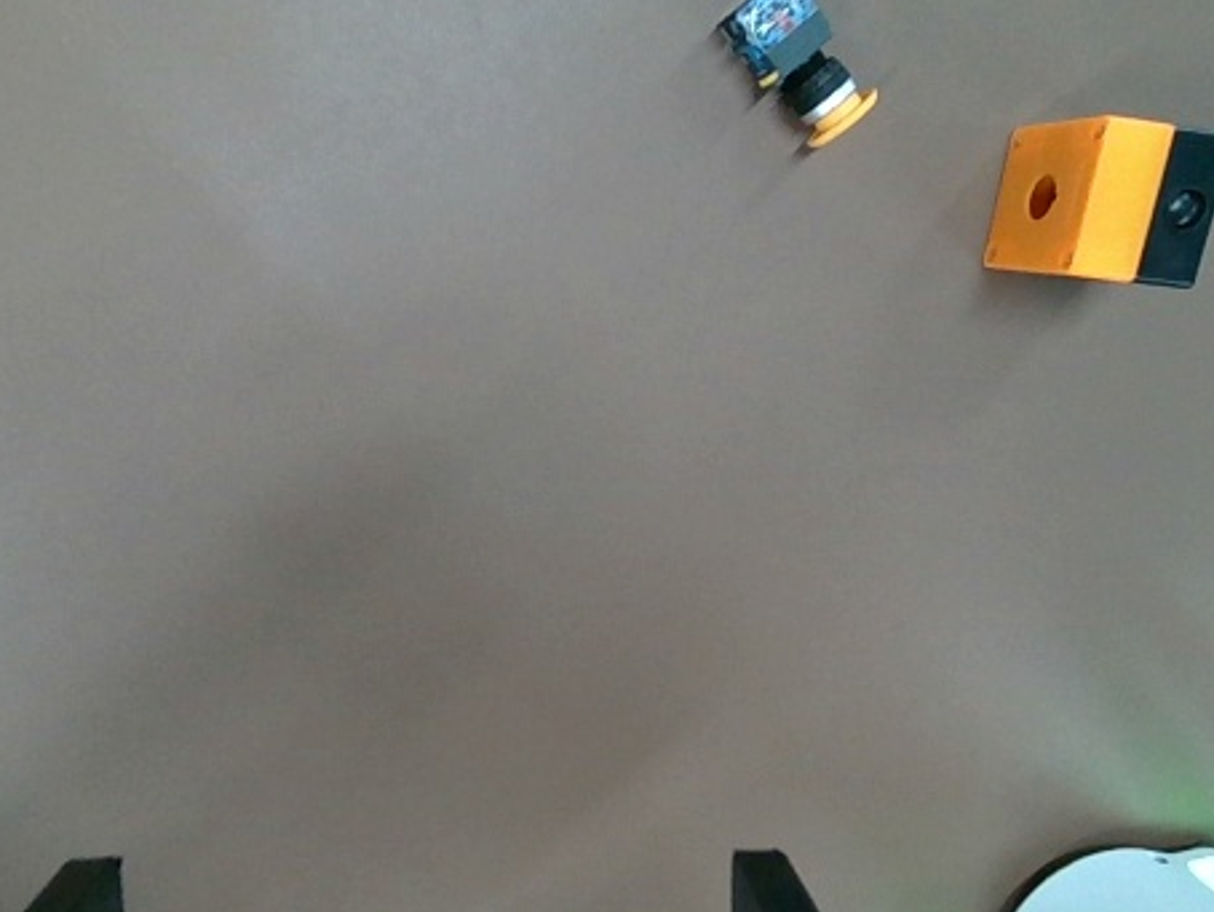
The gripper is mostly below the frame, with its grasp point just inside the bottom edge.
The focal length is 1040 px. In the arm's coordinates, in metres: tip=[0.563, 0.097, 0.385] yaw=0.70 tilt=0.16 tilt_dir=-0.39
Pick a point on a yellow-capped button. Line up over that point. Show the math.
Yellow-capped button: pixel (798, 60)
Spot straight below the gripper: (409, 421)
Offset right in the image ≈ 0.187 m
Offset up in the image ≈ 0.174 m
Image right, in the arm's axes = (cos(yaw), sin(yaw)) = (cos(0.70), sin(0.70)) = (0.765, 0.644)
Image up, in the arm's axes = (-sin(yaw), cos(yaw)) = (-0.644, 0.765)
Move = offset right × image right + offset up × image up = 0.187 × (0.765, 0.644) + 0.174 × (-0.644, 0.765) = (0.031, 0.254) m
Goal = tip + move = (0.563, 0.097) + (0.031, 0.254) = (0.594, 0.351) m
Length of the move = √(0.031² + 0.254²) = 0.256 m
Lined up already (within 0.02 m)? 0.256 ≥ 0.02, so no
